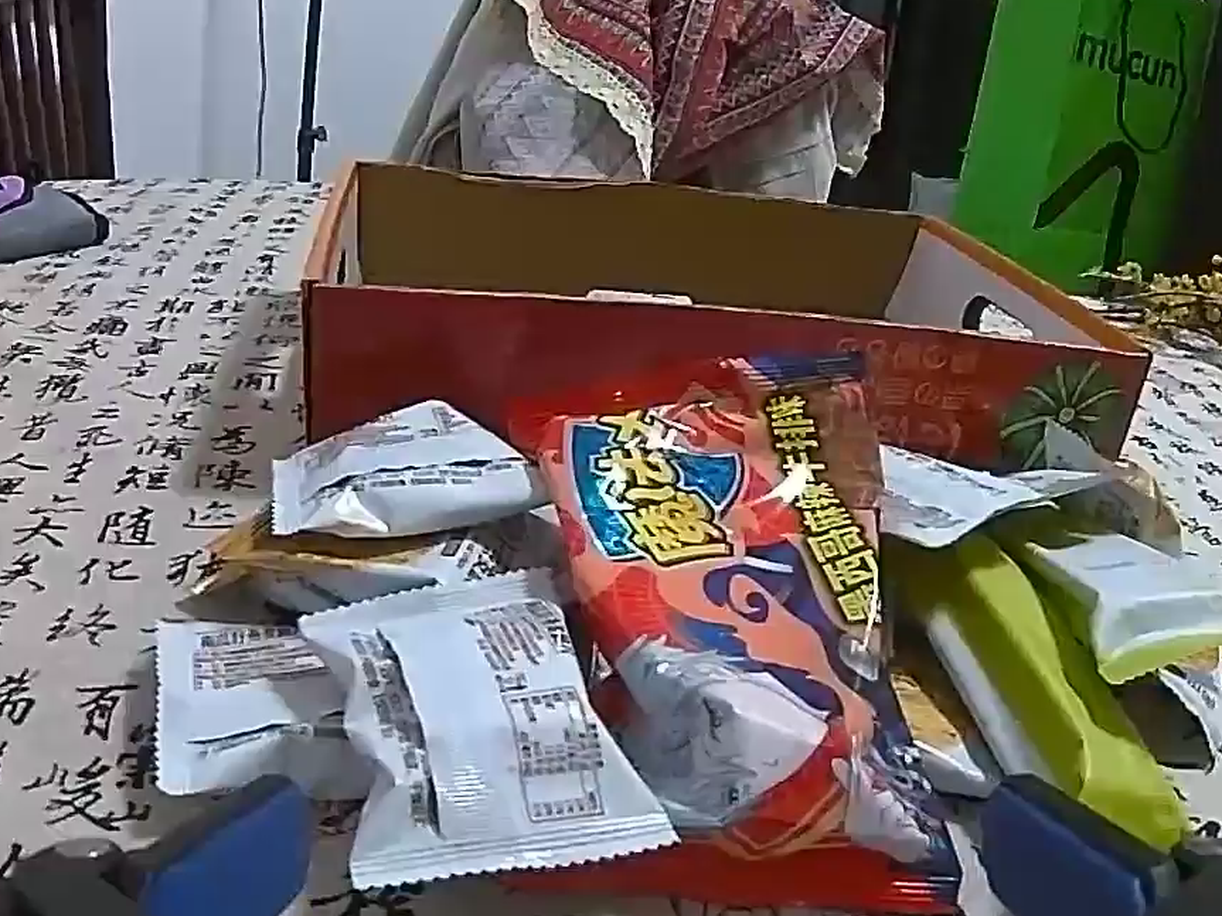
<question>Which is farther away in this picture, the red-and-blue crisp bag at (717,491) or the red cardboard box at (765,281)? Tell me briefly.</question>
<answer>I'd go with the red cardboard box.</answer>
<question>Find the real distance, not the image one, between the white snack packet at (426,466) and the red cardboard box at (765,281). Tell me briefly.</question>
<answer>~35.7 centimetres</answer>
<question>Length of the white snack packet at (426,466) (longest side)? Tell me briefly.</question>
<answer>around 6.7 centimetres</answer>
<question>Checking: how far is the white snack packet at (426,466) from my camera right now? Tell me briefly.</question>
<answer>27.3 centimetres or so.</answer>
